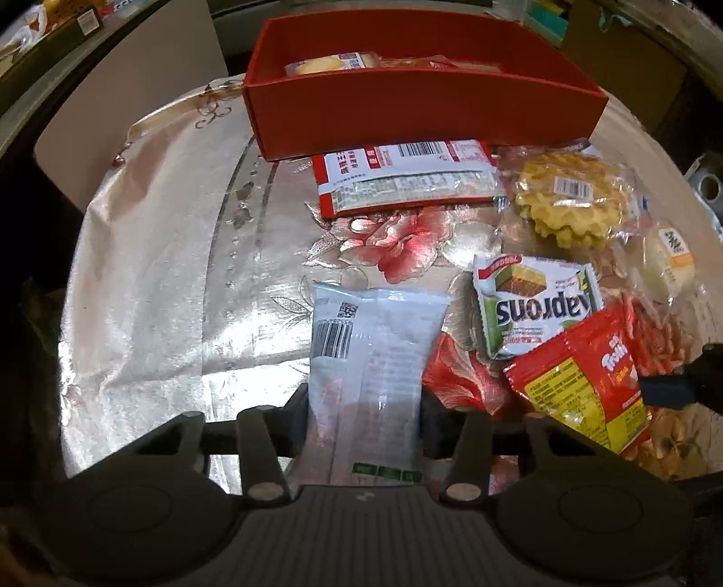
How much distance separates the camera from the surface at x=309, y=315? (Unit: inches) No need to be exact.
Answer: 7 inches
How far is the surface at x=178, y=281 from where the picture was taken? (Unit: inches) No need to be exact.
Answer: 7 inches
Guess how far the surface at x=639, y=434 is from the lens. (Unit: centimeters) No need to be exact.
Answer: 13 centimeters
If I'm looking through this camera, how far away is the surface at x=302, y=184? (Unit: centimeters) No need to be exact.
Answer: 22 centimeters
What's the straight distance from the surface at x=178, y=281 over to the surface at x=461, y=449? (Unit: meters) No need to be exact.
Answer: 0.19 meters
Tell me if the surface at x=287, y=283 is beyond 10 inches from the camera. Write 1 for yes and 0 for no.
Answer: 0
